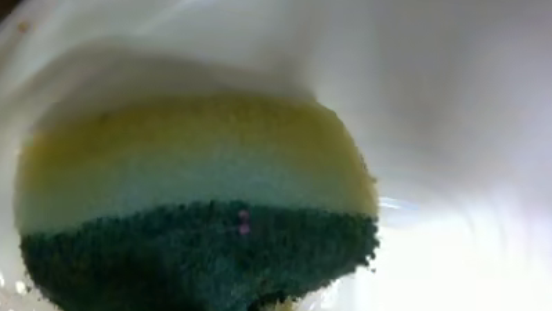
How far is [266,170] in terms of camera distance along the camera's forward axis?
0.086m

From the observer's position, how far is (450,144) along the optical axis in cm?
10.6

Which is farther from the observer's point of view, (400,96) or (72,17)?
(400,96)

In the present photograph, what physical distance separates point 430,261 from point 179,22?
3.25 inches

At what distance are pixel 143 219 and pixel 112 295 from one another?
0.054ft

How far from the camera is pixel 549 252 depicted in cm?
12.7

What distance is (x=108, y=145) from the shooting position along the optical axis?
0.078 m

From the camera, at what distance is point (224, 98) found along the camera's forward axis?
0.086 metres

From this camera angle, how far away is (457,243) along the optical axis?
0.117 m

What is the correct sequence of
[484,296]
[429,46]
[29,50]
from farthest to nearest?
[484,296] > [429,46] > [29,50]

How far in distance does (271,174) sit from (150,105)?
0.027 m

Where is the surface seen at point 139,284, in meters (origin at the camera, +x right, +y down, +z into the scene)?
(-0.025, 0.023, 0.078)

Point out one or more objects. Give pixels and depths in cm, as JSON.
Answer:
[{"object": "yellow-and-green sponge", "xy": [198, 208], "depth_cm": 7.9}]

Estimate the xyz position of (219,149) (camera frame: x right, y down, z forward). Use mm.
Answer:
(-11, -1, 82)

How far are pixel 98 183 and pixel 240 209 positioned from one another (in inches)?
1.02

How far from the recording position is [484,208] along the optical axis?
0.116 meters

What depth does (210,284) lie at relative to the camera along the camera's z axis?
80 millimetres

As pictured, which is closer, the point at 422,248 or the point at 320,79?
the point at 320,79
